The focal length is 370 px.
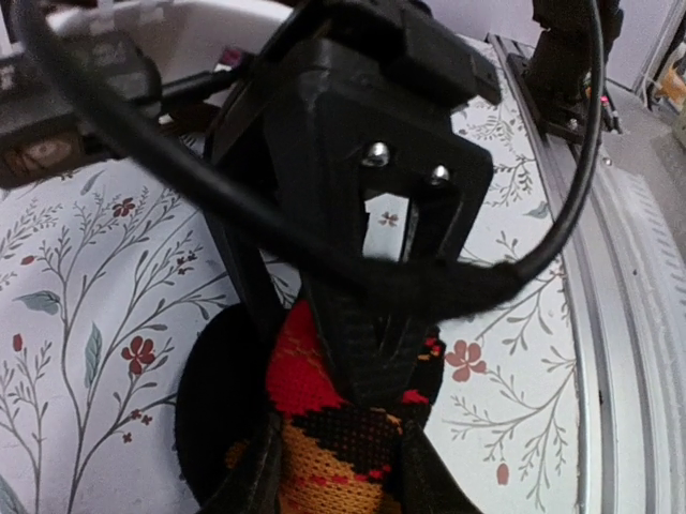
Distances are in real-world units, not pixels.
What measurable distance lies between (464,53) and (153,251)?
152 millimetres

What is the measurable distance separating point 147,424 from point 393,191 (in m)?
0.116

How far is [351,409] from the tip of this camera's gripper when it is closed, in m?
0.020

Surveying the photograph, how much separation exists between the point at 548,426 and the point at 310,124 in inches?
5.65

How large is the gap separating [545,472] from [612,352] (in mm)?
76

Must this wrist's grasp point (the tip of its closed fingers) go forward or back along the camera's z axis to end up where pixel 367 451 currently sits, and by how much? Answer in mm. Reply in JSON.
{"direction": "back", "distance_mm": 20}

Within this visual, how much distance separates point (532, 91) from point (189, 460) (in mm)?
390

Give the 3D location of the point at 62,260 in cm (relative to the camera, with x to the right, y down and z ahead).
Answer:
(-13.9, 0.4, 14.8)

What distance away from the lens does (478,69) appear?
90 mm

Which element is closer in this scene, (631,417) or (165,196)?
(631,417)

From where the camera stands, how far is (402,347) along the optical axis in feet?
0.291

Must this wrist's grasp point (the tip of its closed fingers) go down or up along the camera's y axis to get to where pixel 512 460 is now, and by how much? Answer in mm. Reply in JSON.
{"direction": "down", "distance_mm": 28}

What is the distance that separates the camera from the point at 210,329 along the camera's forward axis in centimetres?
11.2

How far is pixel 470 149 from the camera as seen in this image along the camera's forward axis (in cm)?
9.2

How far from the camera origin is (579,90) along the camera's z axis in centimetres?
29.1

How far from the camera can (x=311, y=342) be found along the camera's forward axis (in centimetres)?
9.3

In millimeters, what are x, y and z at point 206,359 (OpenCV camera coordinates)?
(-41, 33, 105)

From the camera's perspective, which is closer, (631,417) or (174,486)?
(174,486)

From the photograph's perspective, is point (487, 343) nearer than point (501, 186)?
Yes

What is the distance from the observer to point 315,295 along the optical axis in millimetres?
82

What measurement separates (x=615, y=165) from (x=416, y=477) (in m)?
0.328

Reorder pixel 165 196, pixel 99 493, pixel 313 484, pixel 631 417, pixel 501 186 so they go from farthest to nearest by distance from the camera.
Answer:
pixel 501 186
pixel 165 196
pixel 631 417
pixel 99 493
pixel 313 484

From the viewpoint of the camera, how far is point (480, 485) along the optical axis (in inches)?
4.23

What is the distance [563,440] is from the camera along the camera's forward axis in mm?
118

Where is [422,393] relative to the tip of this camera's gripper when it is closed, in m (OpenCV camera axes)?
(0.023, -0.012, 0.002)

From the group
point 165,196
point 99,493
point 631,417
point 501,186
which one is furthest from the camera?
point 501,186

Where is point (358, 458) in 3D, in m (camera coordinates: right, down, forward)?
(0.004, 0.046, 0.073)
